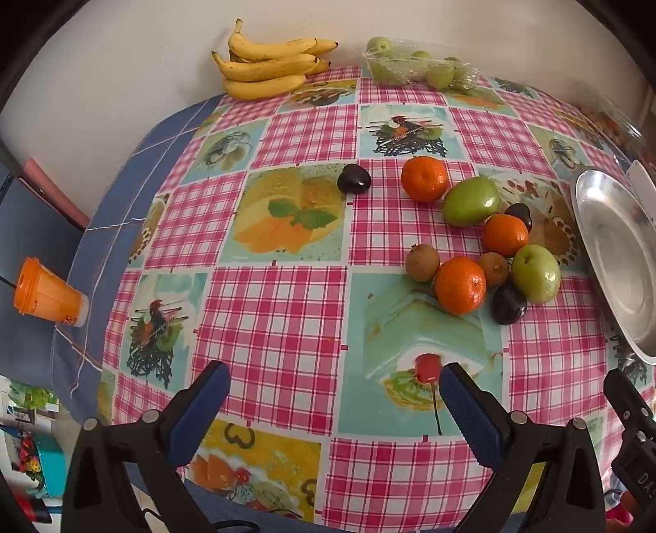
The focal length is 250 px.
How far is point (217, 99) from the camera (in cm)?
41.0
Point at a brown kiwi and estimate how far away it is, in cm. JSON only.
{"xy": [422, 260], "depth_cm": 16.0}
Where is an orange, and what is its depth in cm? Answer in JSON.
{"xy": [461, 285], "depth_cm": 14.3}
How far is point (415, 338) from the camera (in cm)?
16.5
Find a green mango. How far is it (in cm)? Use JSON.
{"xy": [472, 200], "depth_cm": 16.3}
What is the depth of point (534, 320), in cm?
15.0
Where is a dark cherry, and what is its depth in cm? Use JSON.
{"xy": [518, 210], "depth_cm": 16.4}
